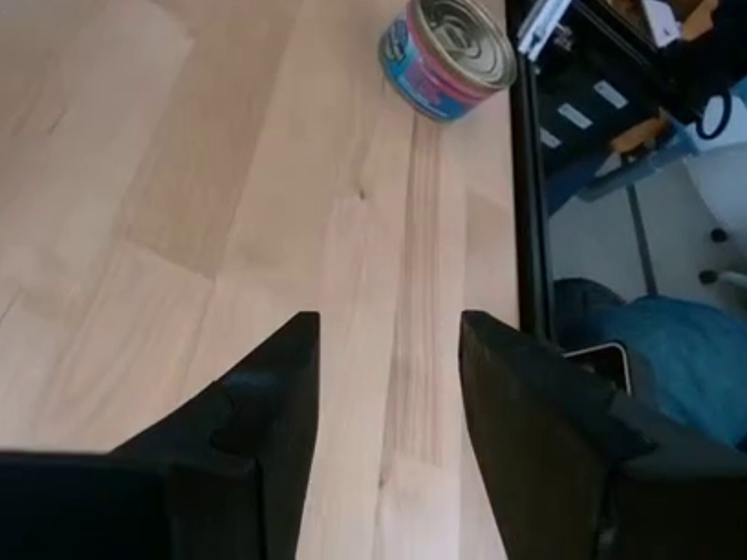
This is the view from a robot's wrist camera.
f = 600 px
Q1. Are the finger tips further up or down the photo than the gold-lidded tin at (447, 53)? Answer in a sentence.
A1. In the photo, the finger tips appear further down.

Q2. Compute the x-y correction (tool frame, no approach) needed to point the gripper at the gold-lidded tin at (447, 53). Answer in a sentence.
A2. To face the gold-lidded tin head-on, the hand should translate 6.4 centimeters right and 3.8 centimeters up.

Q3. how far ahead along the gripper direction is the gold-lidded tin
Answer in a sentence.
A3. Along where the gripper points, the separation between its tips and the gold-lidded tin is 26.9 centimeters.

